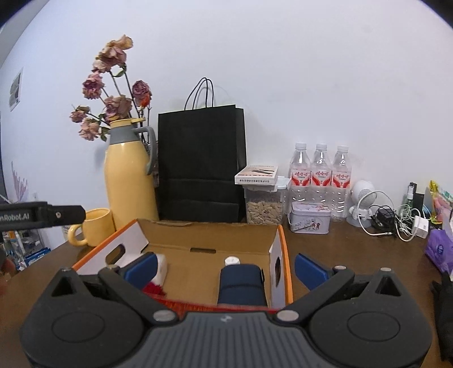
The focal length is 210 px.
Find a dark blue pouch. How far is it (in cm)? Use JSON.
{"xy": [240, 285], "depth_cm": 29.9}
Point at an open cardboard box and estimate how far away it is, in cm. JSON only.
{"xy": [209, 235], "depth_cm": 44.3}
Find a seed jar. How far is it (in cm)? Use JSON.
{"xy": [263, 204], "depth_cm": 53.7}
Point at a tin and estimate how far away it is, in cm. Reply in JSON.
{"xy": [310, 220], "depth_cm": 50.9}
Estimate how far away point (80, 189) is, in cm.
91.9
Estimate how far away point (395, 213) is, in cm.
48.4
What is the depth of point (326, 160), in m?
0.556
